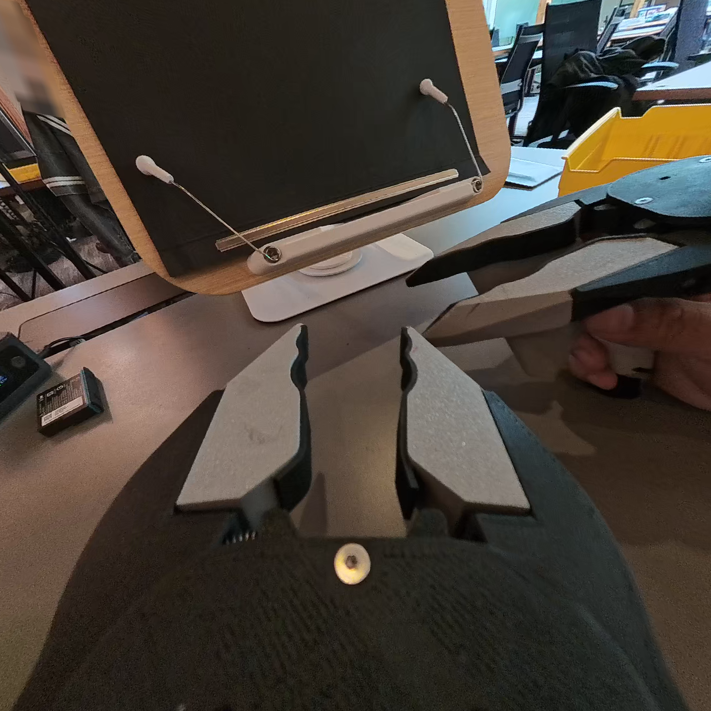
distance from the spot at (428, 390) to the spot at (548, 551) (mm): 47
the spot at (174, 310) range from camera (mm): 348
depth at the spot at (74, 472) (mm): 208
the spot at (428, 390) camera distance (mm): 93
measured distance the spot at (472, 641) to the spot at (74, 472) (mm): 272
